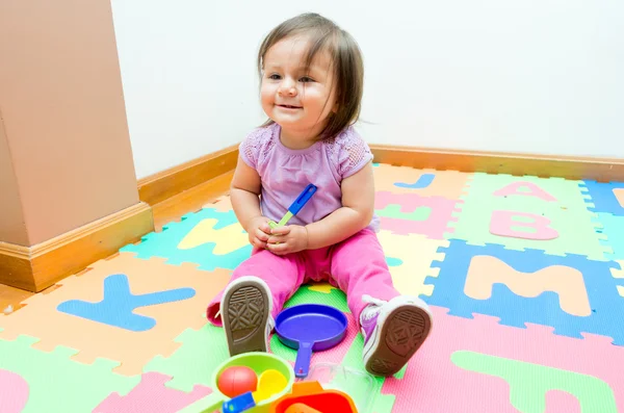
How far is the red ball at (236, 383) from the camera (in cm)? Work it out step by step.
Opposite edges: (216, 381), (257, 381)
Actual size ~ 4.6 cm
Size in the image = 257 - 216 = 41 px
Focal length ~ 480 px
Depth = focal length * actual size / size in the image = 480 * 4.6 / 41 = 53.9 cm
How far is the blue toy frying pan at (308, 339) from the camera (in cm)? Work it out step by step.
Opposite edges: (305, 303), (305, 377)
Actual size ~ 11.0 cm
Size in the image = 377 - 303 = 74 px
Depth = focal length * actual size / size in the image = 480 * 11.0 / 74 = 71.4 cm
